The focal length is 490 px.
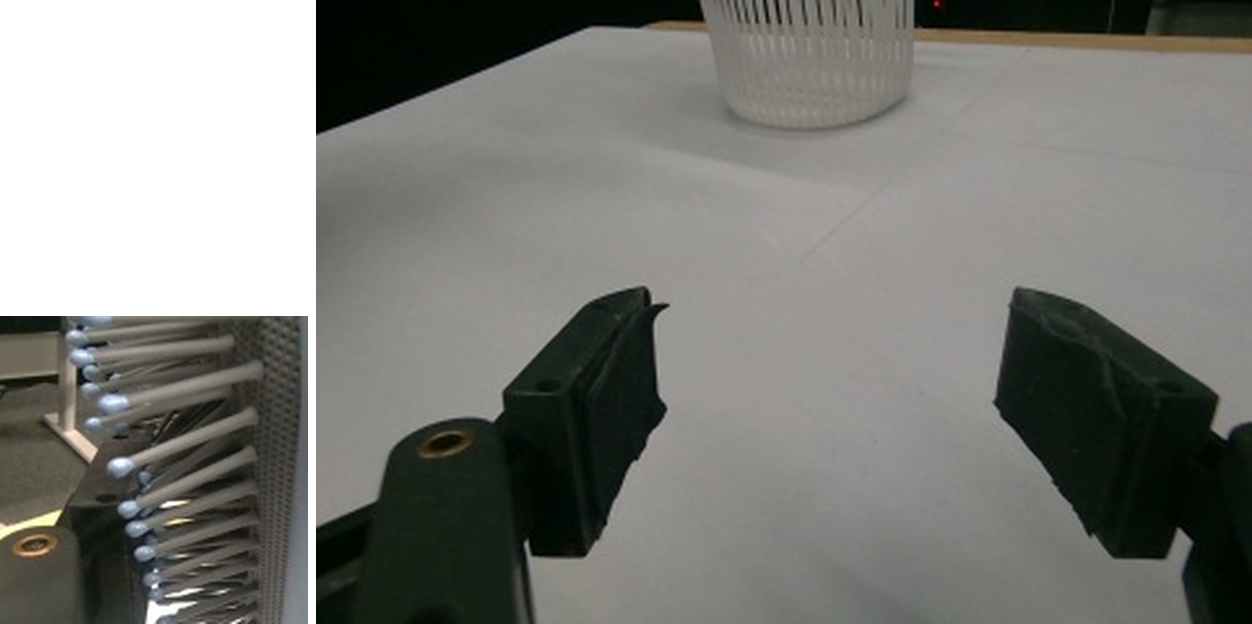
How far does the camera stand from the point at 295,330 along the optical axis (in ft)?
0.202

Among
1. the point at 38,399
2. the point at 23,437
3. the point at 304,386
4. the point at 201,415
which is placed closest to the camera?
the point at 304,386

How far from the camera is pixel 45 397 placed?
2.157 meters

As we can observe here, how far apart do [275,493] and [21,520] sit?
4.782 feet

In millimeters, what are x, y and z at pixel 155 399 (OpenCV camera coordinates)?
(1, -11, 76)

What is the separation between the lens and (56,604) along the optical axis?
66mm

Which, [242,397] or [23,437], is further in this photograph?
[23,437]

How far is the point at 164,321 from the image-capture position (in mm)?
75

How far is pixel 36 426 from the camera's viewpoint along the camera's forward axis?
6.376 ft

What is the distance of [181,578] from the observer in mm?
89

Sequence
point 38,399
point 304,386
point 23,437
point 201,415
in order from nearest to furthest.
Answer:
point 304,386 → point 201,415 → point 23,437 → point 38,399

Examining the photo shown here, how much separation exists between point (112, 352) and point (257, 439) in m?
0.026

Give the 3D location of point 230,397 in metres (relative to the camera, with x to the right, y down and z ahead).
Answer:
(0.013, -0.012, 0.078)

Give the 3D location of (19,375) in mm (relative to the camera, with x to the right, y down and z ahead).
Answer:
(-441, -314, 1723)

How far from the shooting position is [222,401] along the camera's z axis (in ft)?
0.262

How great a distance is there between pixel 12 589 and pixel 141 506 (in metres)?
0.023

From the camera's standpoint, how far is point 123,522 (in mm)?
84

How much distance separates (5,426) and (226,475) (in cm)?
191.8

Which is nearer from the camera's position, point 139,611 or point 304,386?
point 304,386

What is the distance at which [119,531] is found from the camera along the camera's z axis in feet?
0.276

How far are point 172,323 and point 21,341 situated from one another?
169.1cm
